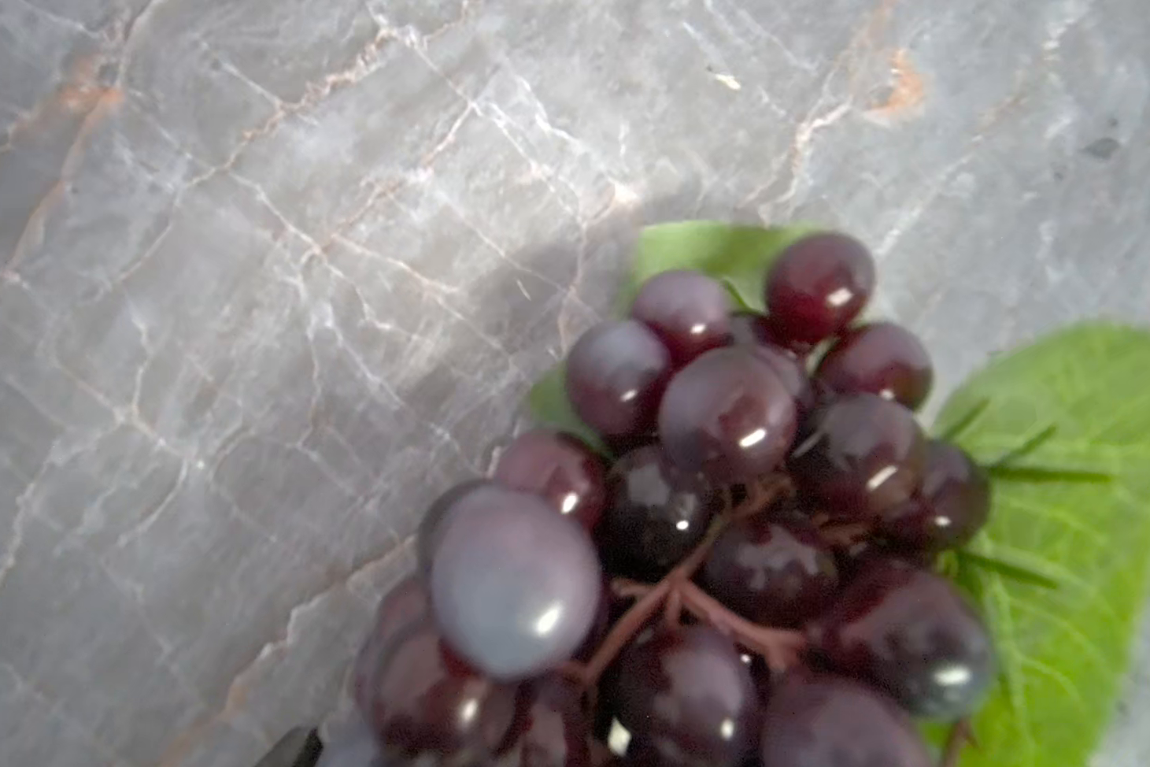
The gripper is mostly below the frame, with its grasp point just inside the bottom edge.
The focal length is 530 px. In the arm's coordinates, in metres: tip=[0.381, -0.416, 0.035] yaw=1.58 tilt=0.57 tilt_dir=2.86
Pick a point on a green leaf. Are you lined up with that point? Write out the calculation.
Green leaf: pixel (1085, 410)
Where the gripper would land: (492, 726)
Gap right in the image ≈ 0.081 m
Gap up in the image ≈ 0.055 m
Image right, in the arm's axes = (cos(yaw), sin(yaw)) = (cos(1.58), sin(1.58)) = (-0.009, 1.000)
Image up, in the arm's axes = (-sin(yaw), cos(yaw)) = (-1.000, -0.009)
Move = gap right × image right + gap up × image up = 0.081 × (-0.009, 1.000) + 0.055 × (-1.000, -0.009) = (-0.056, 0.081) m
New position = tip + move = (0.381, -0.416) + (-0.056, 0.081) = (0.325, -0.335) m
Distance to move = √((-0.056)² + 0.081²) = 0.098 m
Lined up (within 0.02 m)? 0.098 ≥ 0.02, so no
